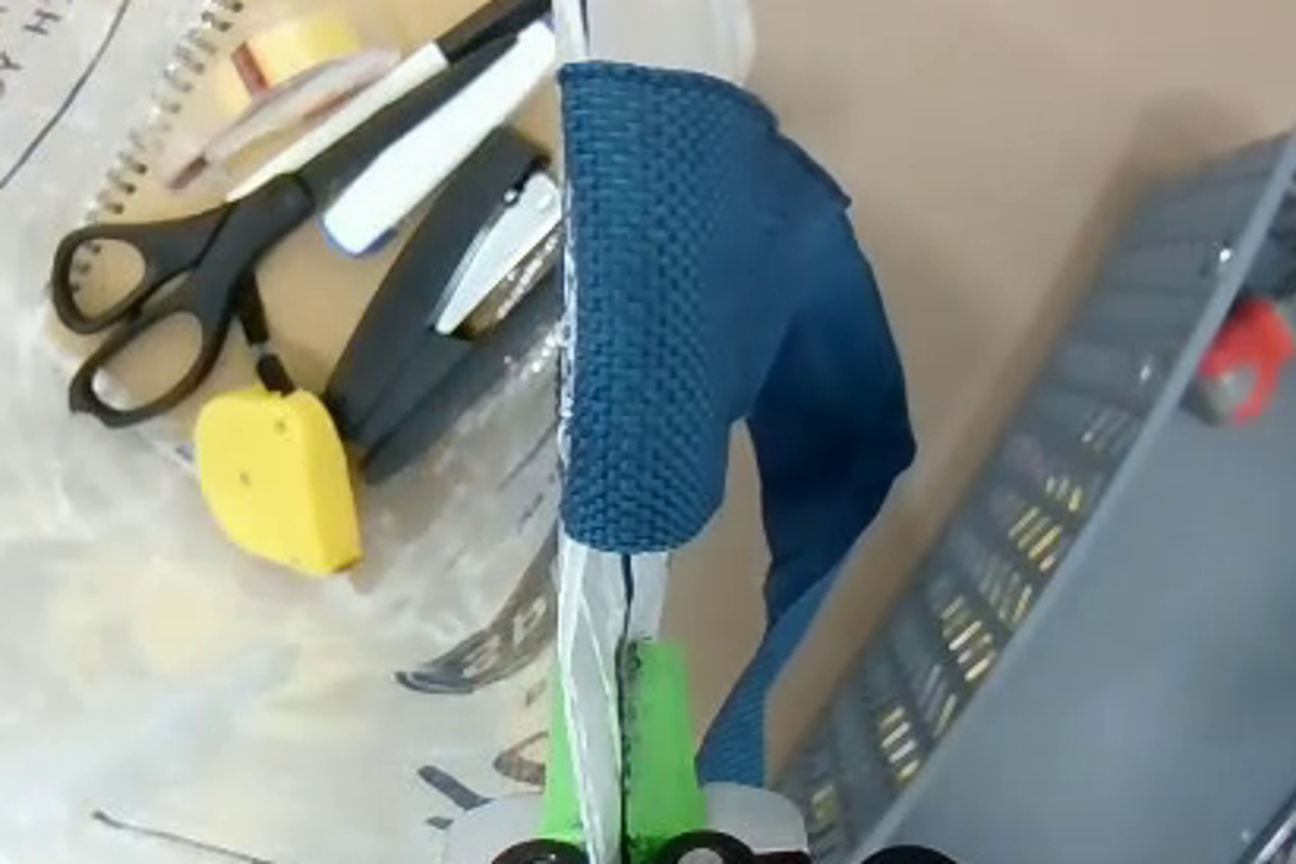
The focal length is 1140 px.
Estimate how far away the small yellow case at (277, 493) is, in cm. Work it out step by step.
Real size ≈ 5.8 cm
Edge pixels: (259, 389), (291, 566)
Size in the image = √((291 − 259)² + (566 − 389)²) = 180 px
Distance = focal length × real size / size in the image = 1140 × 5.8 / 180 = 36.7 cm
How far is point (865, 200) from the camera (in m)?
0.357
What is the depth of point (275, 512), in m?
0.358
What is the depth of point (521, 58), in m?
0.339
